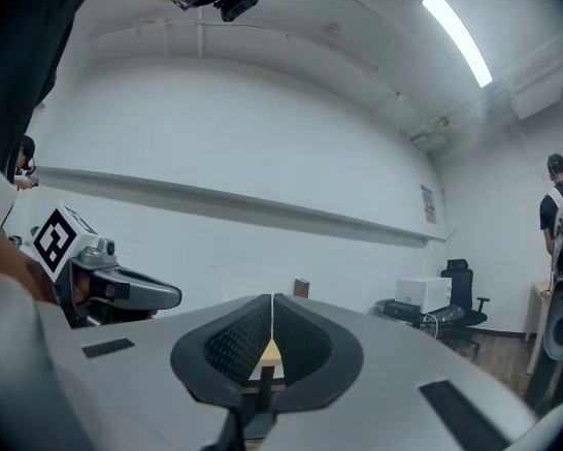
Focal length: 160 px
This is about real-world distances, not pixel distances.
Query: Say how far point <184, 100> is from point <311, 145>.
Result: 44.7 inches.
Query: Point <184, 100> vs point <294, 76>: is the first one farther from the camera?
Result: No.
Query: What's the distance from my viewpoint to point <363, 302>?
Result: 53.2 inches.
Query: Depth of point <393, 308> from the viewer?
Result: 38.1 inches.
